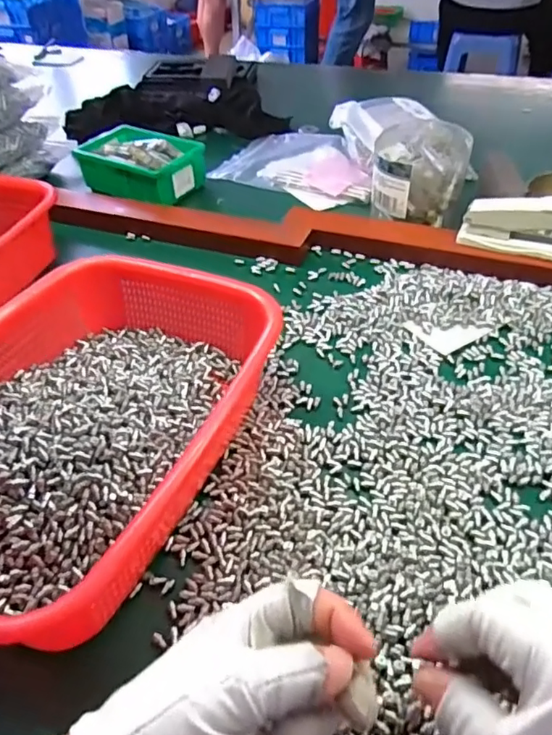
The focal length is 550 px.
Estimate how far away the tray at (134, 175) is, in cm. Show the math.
Edges: (72, 152), (205, 176)
Actual span: about 17.7 cm
Span in pixels = sqrt((205 - 72)^2 + (176 - 152)^2) = 135 px
Distance from the camera = focal length * actual span / span in pixels = 550 * 17.7 / 135 = 72.1 cm
